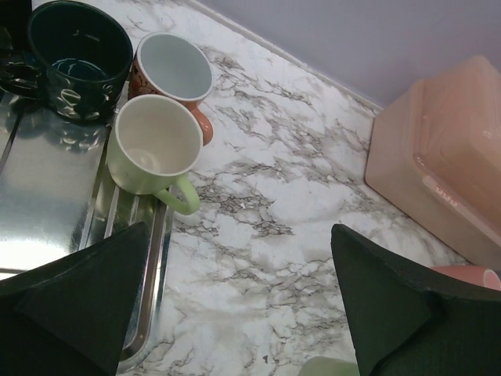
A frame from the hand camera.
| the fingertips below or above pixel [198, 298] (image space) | above |
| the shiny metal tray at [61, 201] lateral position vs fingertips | 191 mm to the left |
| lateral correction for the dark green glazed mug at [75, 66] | 198 mm to the left |
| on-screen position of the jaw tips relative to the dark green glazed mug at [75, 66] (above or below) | below |
